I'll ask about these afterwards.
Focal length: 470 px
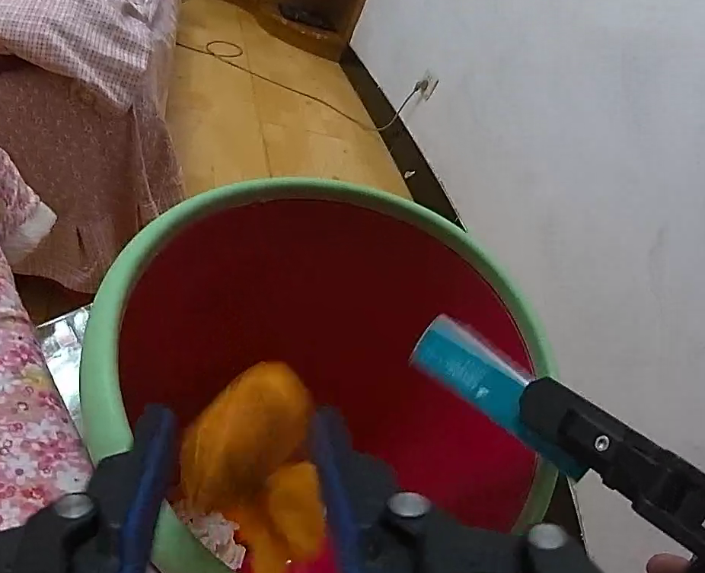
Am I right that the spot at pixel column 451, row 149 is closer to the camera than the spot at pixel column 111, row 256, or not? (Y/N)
N.
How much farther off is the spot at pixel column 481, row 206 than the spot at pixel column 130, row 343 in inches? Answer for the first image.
42.3 inches.
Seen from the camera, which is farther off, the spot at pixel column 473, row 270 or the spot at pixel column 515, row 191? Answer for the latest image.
The spot at pixel column 515, row 191.
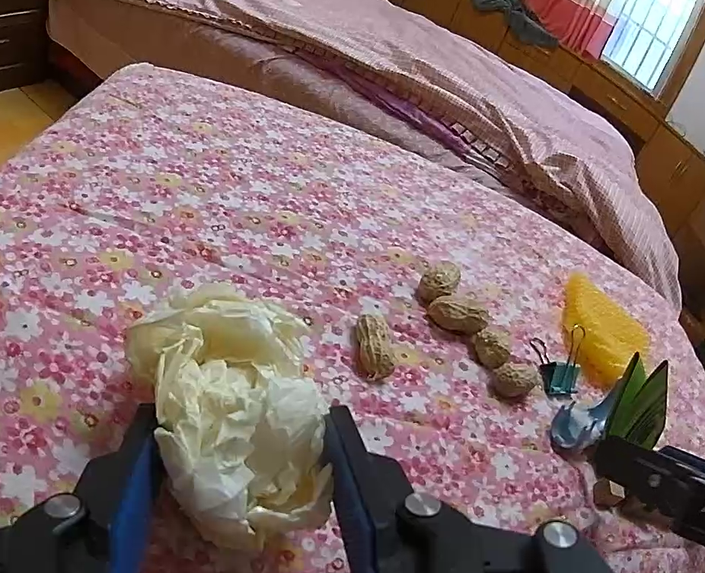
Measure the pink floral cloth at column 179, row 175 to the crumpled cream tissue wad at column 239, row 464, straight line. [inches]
6.8 inches.
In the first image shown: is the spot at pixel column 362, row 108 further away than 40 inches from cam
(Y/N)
Y.
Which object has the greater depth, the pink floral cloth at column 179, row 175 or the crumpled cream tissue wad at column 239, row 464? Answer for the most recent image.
The pink floral cloth.
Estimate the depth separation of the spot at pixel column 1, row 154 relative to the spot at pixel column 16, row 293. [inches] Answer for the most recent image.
32.0 inches.
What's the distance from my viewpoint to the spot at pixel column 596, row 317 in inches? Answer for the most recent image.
10.5 inches.
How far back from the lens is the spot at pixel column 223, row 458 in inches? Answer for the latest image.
3.5 inches.
